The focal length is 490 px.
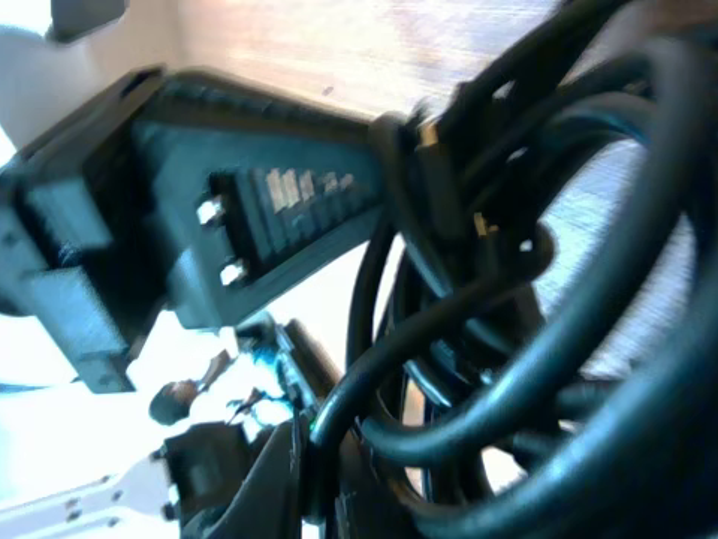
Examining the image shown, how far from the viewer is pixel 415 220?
11.3 cm

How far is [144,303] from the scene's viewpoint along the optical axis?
12.6 centimetres

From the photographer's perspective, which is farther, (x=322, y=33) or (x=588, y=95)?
(x=322, y=33)

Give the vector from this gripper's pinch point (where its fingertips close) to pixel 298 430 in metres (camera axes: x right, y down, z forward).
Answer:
(-0.002, -0.006, -0.009)

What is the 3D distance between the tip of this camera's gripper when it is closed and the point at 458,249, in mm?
51

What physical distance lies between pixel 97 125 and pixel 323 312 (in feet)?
1.038

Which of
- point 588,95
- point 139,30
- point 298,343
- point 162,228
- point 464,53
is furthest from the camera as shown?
point 139,30

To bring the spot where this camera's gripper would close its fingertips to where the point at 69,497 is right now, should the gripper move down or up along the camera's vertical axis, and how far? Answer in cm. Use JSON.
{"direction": "down", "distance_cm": 13.1}

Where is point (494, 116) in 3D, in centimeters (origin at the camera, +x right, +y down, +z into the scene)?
(3.2, -3.6, 11.7)

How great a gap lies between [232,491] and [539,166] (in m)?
0.348

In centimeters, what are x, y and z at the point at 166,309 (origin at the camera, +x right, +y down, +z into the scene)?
(-5.7, 1.2, 13.8)

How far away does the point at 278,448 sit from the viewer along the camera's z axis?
0.257 ft

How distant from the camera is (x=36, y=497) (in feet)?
1.087

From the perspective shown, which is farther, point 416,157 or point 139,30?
point 139,30

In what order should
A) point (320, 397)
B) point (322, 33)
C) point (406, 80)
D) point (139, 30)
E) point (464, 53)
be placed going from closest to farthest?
point (464, 53)
point (406, 80)
point (322, 33)
point (320, 397)
point (139, 30)

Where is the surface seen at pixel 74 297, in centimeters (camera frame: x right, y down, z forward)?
(-6.6, 0.6, 10.6)

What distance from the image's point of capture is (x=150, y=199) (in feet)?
0.383

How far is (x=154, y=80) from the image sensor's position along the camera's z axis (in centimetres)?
14.6

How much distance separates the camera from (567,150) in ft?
0.351

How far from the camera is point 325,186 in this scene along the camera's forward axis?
12.9cm

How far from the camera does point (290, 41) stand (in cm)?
30.9

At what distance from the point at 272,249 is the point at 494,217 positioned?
2.32 inches

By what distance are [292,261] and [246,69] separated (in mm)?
337

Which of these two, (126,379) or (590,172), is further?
(590,172)

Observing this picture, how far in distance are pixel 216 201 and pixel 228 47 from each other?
391mm

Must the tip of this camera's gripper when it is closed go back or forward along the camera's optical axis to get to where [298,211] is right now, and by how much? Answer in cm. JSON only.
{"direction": "forward", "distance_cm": 3.6}

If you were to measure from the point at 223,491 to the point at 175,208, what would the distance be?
1.025 ft
